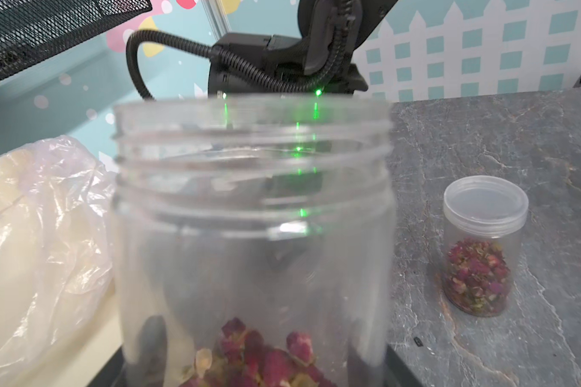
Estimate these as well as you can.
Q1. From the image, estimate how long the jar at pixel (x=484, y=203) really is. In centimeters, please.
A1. 12.6

